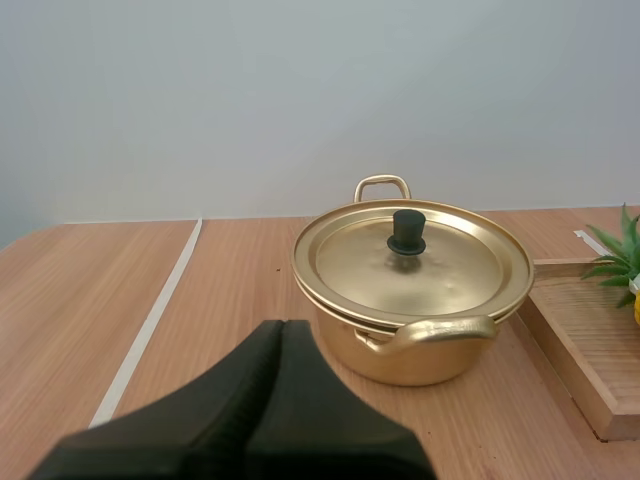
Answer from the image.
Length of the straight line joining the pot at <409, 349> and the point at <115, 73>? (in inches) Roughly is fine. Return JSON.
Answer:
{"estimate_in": 16}
